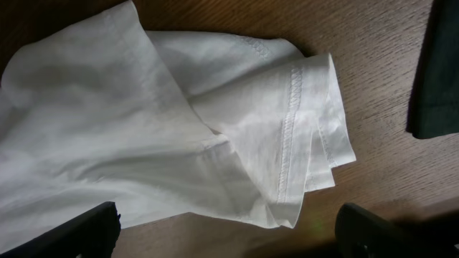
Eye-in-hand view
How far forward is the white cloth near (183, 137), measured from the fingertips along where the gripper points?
8.5 cm more.

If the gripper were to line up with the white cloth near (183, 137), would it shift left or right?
It's left for the white cloth near (183, 137).

